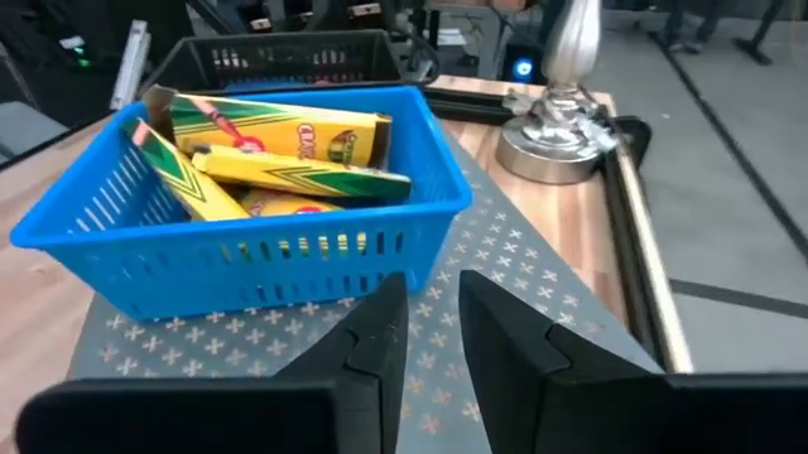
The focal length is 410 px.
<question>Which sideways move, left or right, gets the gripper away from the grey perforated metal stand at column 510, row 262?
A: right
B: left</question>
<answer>B</answer>
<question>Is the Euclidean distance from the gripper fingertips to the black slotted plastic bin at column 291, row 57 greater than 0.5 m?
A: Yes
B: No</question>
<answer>B</answer>
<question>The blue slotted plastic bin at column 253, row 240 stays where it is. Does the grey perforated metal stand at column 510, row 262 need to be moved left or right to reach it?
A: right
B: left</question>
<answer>B</answer>
